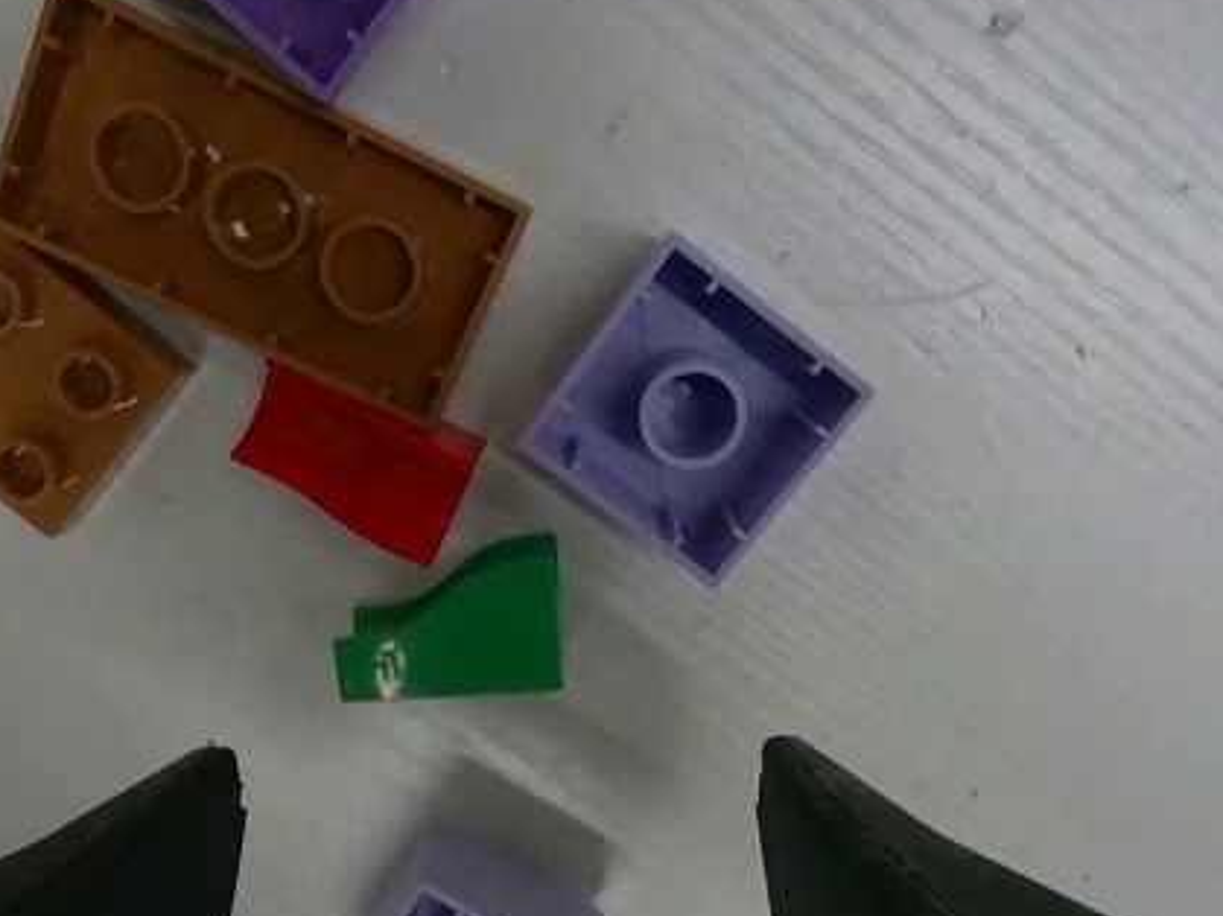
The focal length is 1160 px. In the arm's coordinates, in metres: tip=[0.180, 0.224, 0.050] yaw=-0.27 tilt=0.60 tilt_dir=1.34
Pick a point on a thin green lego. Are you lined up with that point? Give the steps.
Thin green lego: at (480, 637)
Where the gripper would land if lowered straight down: (512, 691)
Offset right in the image ≈ -0.004 m
Offset up in the image ≈ 0.013 m
Image right, in the arm's axes = (cos(yaw), sin(yaw)) = (cos(-0.27), sin(-0.27)) = (0.964, -0.267)
Image up, in the arm's axes = (-sin(yaw), cos(yaw)) = (0.267, 0.964)
Move = offset right · image right + offset up · image up = -0.004 · (0.964, -0.267) + 0.013 · (0.267, 0.964) = (0.000, 0.014) m
Target = tip + move = (0.180, 0.224) + (0.000, 0.014) = (0.180, 0.238) m
Distance to move = √(0.000² + 0.014²) = 0.014 m
Lined up (within 0.02 m)? 0.014 < 0.02, so yes
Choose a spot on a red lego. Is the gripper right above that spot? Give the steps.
Red lego: at (389, 476)
Where the gripper would land if lowered straight down: (512, 691)
Offset right in the image ≈ -0.015 m
Offset up in the image ≈ 0.035 m
Image right, in the arm's axes = (cos(yaw), sin(yaw)) = (cos(-0.27), sin(-0.27)) = (0.964, -0.267)
Image up, in the arm's axes = (-sin(yaw), cos(yaw)) = (0.267, 0.964)
Move = offset right · image right + offset up · image up = -0.015 · (0.964, -0.267) + 0.035 · (0.267, 0.964) = (-0.005, 0.038) m
Target = tip + move = (0.180, 0.224) + (-0.005, 0.038) = (0.175, 0.262) m
Distance to move = √((-0.005)² + 0.038²) = 0.038 m
Lined up (within 0.02 m)? 0.038 ≥ 0.02, so no
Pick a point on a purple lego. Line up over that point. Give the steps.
Purple lego: at (699, 406)
Where the gripper would land if lowered straight down: (512, 691)
Offset right in the image ≈ 0.025 m
Offset up in the image ≈ 0.045 m
Image right, in the arm's axes = (cos(yaw), sin(yaw)) = (cos(-0.27), sin(-0.27)) = (0.964, -0.267)
Image up, in the arm's axes = (-sin(yaw), cos(yaw)) = (0.267, 0.964)
Move = offset right · image right + offset up · image up = 0.025 · (0.964, -0.267) + 0.045 · (0.267, 0.964) = (0.036, 0.037) m
Target = tip + move = (0.180, 0.224) + (0.036, 0.037) = (0.216, 0.261) m
Distance to move = √(0.036² + 0.037²) = 0.052 m
Lined up already (within 0.02 m)? 0.052 ≥ 0.02, so no
